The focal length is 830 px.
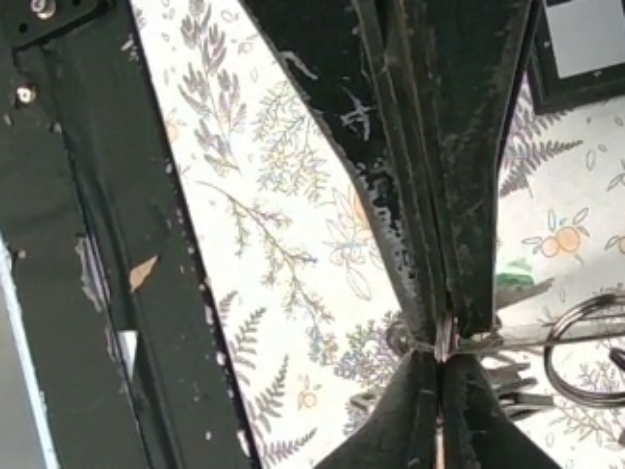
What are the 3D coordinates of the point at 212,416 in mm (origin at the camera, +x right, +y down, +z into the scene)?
(-54, 101, 473)

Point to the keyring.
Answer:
[614, 341]

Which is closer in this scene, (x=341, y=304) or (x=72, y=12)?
(x=341, y=304)

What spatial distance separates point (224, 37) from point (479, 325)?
0.379m

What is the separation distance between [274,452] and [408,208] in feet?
1.165

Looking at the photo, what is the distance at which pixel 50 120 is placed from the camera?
1.744 feet

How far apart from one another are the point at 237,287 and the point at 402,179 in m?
0.358

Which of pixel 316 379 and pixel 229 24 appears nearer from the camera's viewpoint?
pixel 316 379

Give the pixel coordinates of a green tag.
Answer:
[510, 289]

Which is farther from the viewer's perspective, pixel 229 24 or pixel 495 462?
pixel 229 24

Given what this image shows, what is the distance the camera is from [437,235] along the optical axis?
131 millimetres

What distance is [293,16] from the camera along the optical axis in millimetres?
107

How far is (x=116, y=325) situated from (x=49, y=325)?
4.6 centimetres

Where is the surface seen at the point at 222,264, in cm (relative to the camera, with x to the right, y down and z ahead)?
(-4.8, 1.7, 48.0)

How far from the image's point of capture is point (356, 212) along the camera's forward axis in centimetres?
45.0

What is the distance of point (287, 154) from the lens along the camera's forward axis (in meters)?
0.469

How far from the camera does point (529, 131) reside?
0.415 meters

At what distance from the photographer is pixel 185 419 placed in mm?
479

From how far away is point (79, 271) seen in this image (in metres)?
0.514
